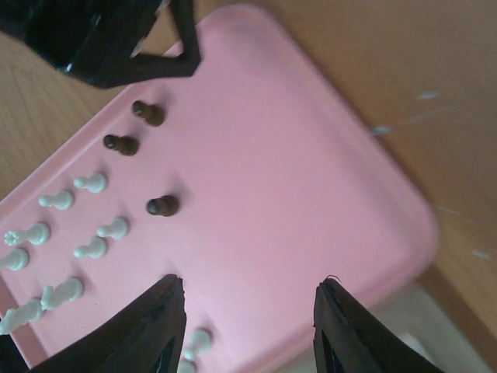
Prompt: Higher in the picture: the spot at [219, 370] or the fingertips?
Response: In the picture, the fingertips appear higher than the spot at [219, 370].

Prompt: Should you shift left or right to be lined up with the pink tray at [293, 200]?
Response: Right, that's it.

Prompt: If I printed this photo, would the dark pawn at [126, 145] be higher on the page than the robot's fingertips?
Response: Yes.

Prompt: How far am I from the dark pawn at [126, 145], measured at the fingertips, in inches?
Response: I'd put it at 7 in.

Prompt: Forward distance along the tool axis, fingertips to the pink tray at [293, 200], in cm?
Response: 11 cm forward.

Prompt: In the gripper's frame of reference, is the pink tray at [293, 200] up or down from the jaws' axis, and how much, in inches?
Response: Go 1 in down.

